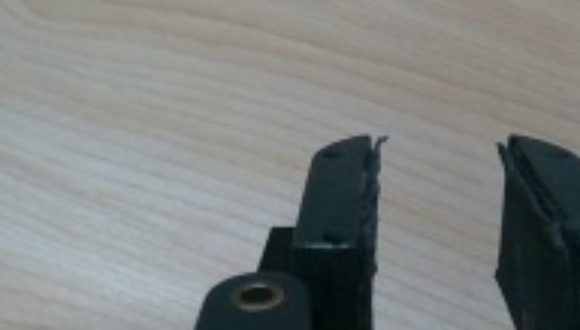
From the camera, how far is the spot at pixel x=55, y=152?
201 millimeters

Depth reading at the spot at pixel x=439, y=295?
165 millimeters

So how far away from us is the spot at pixel x=400, y=7 in this picture?
221 millimeters

The spot at pixel x=367, y=240 is how far from the spot at pixel x=439, y=295?
90 millimeters

